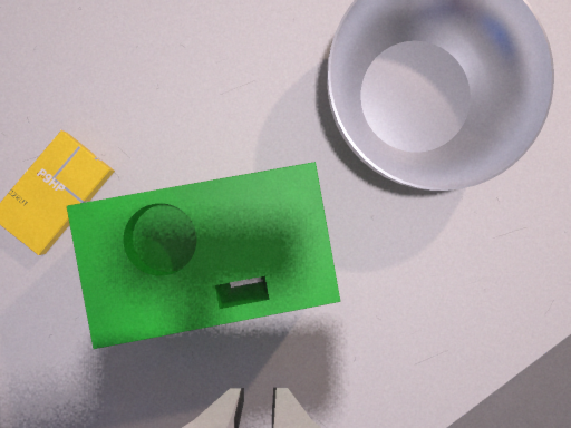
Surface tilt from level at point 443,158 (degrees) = 35
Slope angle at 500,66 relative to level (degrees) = 45
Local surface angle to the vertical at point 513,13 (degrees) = 13
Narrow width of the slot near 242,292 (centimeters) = 1.4
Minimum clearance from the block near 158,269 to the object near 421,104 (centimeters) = 2.7
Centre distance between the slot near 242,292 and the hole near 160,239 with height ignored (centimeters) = 5.5
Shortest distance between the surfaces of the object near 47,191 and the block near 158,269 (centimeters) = 1.5
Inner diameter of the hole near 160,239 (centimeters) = 4.1
